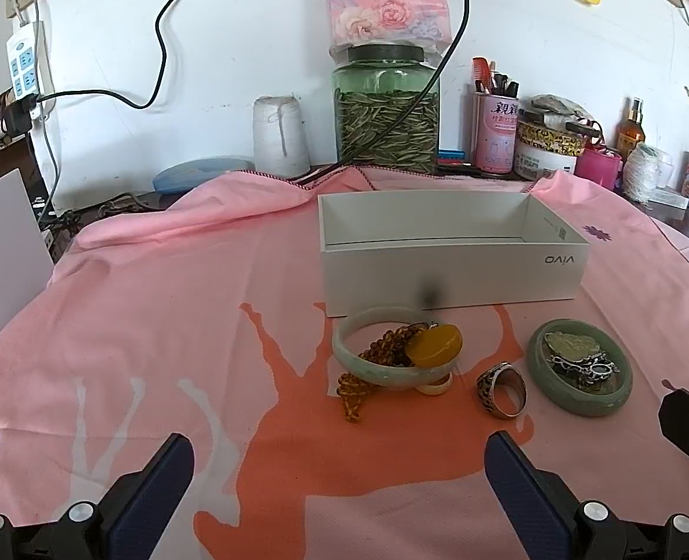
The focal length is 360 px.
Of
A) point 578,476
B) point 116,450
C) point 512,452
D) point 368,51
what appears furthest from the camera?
point 368,51

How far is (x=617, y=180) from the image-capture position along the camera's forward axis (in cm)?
47.6

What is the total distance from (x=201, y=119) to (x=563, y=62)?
570 mm

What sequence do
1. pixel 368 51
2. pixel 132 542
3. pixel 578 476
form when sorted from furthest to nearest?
1. pixel 368 51
2. pixel 578 476
3. pixel 132 542

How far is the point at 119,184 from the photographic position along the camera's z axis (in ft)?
1.68

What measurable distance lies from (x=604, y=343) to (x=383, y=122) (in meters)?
0.30

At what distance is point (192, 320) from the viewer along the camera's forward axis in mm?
229

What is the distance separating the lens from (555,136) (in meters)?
0.41

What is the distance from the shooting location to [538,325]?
21.0 centimetres

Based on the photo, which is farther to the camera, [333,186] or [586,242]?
[333,186]

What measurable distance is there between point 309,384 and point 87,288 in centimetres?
23.7

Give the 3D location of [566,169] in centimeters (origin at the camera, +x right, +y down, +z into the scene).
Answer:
(31.8, -17.2, 43.7)

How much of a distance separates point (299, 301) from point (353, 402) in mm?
93

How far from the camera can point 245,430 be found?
15.7cm

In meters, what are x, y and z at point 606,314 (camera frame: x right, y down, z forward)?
(0.193, 0.018, 0.214)

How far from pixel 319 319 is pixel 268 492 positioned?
0.12m

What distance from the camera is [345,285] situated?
21.1 centimetres

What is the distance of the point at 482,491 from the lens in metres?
0.12

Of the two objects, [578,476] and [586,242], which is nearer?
[578,476]

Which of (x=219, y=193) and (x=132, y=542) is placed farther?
(x=219, y=193)

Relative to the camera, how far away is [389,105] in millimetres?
355

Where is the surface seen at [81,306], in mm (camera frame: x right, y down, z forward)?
(-226, 14, 250)

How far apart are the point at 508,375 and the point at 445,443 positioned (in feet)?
0.17
